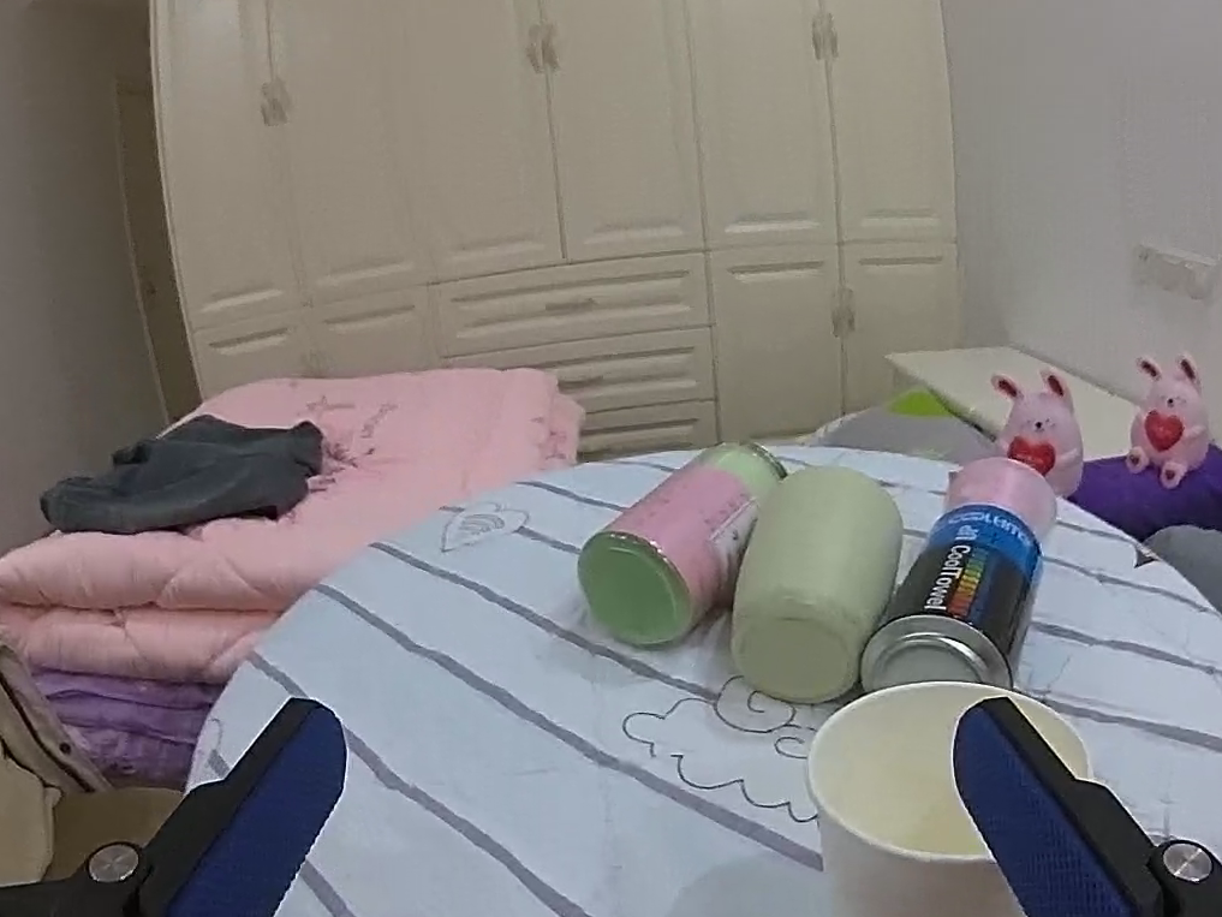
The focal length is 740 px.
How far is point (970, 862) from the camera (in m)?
0.128
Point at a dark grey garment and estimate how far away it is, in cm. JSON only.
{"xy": [210, 468], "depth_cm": 98.5}
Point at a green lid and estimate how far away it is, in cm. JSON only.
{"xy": [637, 599], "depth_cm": 35.8}
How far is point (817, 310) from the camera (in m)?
2.071
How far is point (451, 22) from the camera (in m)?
1.674
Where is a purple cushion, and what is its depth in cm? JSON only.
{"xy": [1217, 495], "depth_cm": 73.5}
